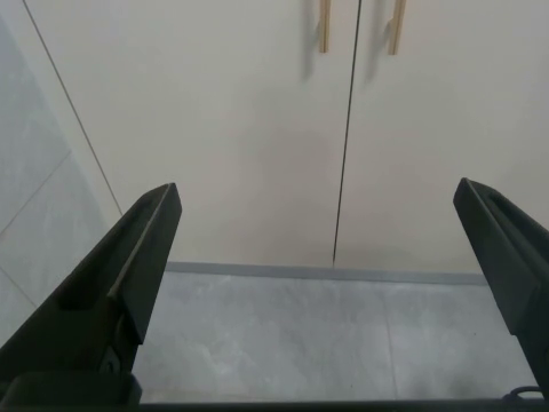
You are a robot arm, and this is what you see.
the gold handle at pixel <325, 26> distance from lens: 44.7 cm
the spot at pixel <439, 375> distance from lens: 69.4 cm
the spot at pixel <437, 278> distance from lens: 81.6 cm
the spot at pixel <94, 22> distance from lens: 47.7 cm
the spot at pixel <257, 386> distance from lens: 69.8 cm
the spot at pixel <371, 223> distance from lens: 69.6 cm
